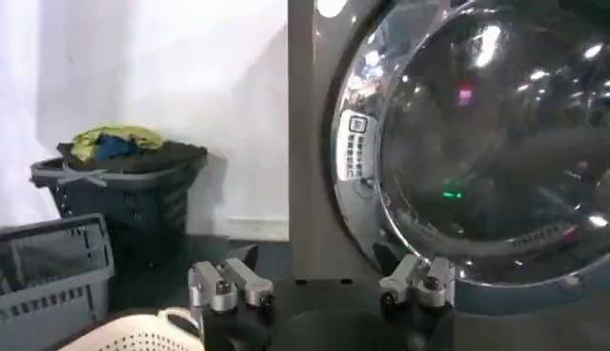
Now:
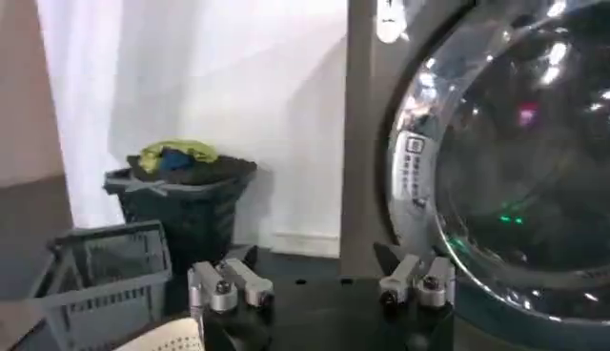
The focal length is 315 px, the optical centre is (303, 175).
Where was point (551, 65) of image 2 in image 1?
[485, 45]
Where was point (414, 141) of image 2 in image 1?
[357, 120]
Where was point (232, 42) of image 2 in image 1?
[173, 18]
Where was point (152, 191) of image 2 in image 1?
[89, 182]
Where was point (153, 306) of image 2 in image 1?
[95, 306]
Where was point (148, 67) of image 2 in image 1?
[77, 44]
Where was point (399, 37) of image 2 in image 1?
[340, 12]
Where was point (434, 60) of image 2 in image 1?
[375, 38]
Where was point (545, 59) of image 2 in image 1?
[480, 39]
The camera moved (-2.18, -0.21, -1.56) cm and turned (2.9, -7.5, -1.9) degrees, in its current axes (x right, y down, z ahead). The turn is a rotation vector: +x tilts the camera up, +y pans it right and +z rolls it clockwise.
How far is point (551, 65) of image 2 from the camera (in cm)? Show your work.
In image 1: (485, 45)
Lens distortion: small
With the camera's turn undone = (485, 45) rotated by (-2.9, 7.5, 1.9) degrees = (545, 60)
Disparity in x = 545 - 551 = -6 px, too small to triangulate
Depth ≈ 43.0 cm
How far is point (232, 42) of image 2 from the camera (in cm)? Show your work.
In image 1: (173, 18)
Lens distortion: small
With the camera's turn undone = (173, 18) rotated by (-2.9, 7.5, 1.9) degrees = (226, 40)
Disparity in x = 226 - 232 = -6 px, too small to triangulate
Depth ≈ 124.6 cm
